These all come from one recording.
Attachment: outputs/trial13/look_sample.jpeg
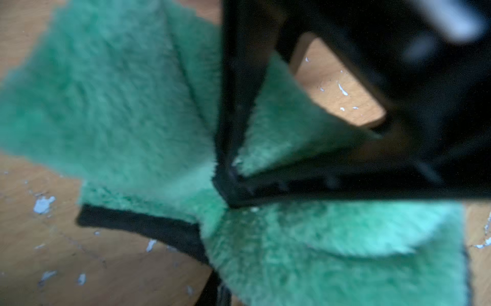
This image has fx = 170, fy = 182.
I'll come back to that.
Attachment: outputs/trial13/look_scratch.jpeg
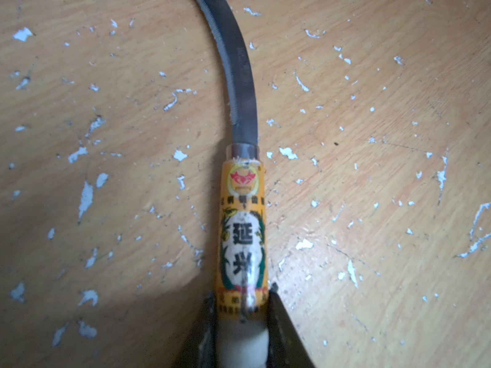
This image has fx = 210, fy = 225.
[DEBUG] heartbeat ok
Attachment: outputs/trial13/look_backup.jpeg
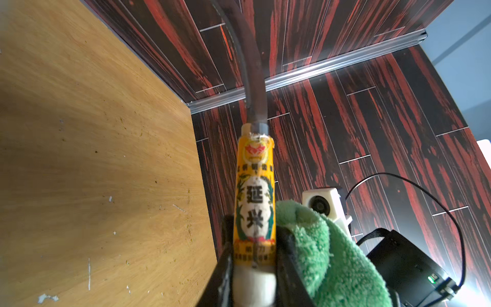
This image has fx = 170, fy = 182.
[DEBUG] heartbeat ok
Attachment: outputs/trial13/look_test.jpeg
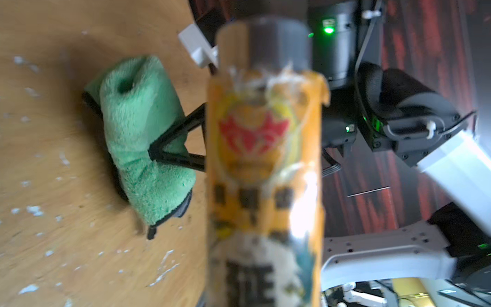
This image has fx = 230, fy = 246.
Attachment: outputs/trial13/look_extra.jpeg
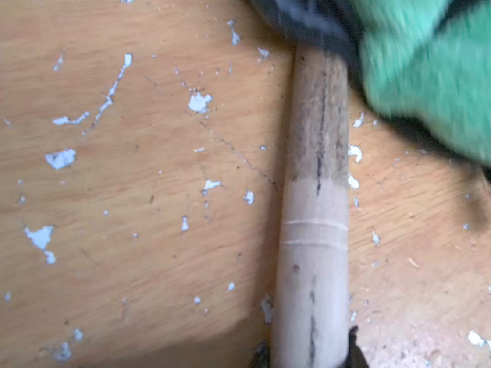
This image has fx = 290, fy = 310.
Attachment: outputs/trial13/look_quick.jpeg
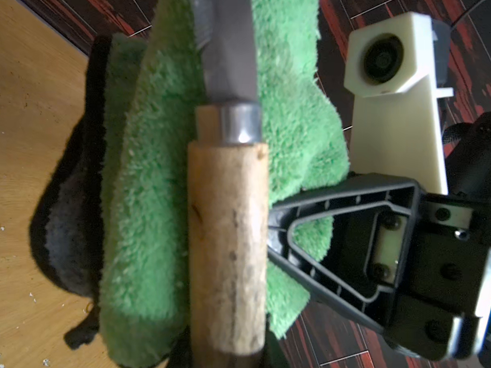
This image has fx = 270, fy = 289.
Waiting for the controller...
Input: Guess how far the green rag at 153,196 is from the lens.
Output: 7.2 cm
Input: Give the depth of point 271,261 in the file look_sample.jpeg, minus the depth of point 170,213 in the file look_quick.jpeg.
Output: -2.4 cm
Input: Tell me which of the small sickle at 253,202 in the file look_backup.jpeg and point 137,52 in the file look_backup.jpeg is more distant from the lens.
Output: point 137,52 in the file look_backup.jpeg
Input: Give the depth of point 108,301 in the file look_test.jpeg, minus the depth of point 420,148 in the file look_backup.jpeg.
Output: -37.3 cm
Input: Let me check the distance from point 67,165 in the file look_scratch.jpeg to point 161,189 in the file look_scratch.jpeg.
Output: 4.2 cm
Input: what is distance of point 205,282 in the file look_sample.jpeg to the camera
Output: 9.2 cm
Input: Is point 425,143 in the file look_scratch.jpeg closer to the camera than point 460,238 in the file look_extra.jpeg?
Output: no
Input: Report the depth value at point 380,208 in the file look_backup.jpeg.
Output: 57.6 cm
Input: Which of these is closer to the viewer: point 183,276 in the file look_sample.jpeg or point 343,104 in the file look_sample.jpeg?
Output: point 183,276 in the file look_sample.jpeg
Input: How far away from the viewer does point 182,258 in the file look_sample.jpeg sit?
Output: 9.3 cm
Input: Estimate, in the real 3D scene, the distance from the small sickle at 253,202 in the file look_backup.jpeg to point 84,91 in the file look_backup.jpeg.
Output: 32.2 cm
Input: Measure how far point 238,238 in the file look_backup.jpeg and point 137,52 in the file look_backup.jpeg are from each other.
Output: 51.9 cm
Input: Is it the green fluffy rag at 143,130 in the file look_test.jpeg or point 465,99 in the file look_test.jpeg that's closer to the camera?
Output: the green fluffy rag at 143,130 in the file look_test.jpeg
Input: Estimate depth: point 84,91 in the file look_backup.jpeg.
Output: 25.0 cm
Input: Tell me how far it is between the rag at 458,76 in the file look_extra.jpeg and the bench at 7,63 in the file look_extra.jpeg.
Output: 15.9 cm
